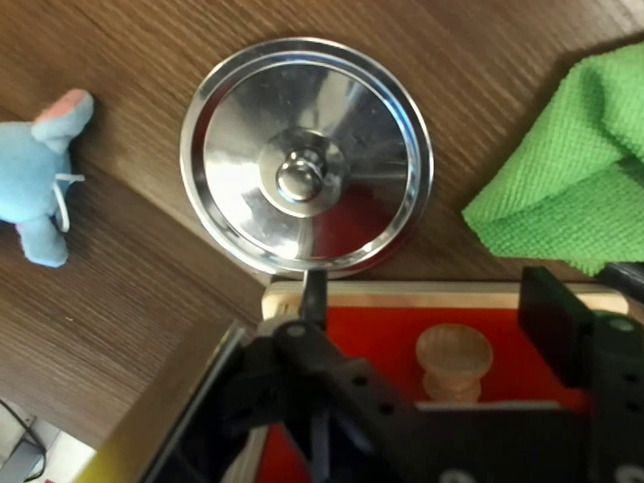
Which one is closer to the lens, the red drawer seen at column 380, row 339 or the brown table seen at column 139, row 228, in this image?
the red drawer
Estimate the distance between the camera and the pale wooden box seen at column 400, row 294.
approx. 0.200 m
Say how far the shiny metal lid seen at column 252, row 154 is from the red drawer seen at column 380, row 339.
approx. 0.087 m
